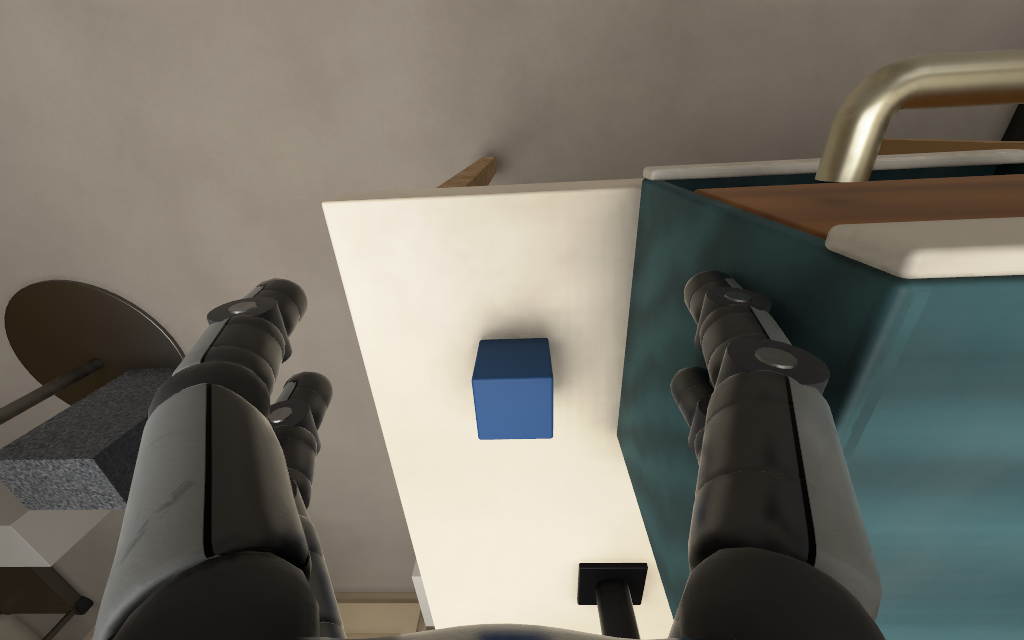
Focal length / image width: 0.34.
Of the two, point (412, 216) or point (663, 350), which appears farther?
point (412, 216)

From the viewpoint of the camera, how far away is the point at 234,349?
82 millimetres

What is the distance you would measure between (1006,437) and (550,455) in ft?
0.873

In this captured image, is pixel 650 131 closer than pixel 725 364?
No

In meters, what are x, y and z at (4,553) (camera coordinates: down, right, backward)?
(0.789, -1.714, -1.272)

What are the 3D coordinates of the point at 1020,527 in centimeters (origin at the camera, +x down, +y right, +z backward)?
(5.4, 13.3, -9.8)

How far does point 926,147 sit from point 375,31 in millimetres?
1136

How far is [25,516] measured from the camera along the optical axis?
124.1cm

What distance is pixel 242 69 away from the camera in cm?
86.6

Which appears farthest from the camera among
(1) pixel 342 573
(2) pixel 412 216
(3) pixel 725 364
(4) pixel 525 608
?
(1) pixel 342 573

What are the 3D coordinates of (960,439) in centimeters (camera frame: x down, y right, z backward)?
(2.7, 10.2, -8.6)

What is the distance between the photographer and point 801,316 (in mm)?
95

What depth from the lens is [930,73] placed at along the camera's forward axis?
12.0cm

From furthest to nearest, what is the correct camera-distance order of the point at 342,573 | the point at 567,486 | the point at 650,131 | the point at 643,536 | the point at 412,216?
the point at 342,573, the point at 650,131, the point at 643,536, the point at 567,486, the point at 412,216

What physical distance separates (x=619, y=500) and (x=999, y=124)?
4.331 ft

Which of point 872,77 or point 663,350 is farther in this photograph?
point 663,350

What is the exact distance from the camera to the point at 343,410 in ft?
4.316

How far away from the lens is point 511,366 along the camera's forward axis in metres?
0.239

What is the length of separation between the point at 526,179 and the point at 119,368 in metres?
1.446

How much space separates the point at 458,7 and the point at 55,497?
5.018 ft

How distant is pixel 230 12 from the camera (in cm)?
81.9

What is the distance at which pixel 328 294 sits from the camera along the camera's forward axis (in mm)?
1116
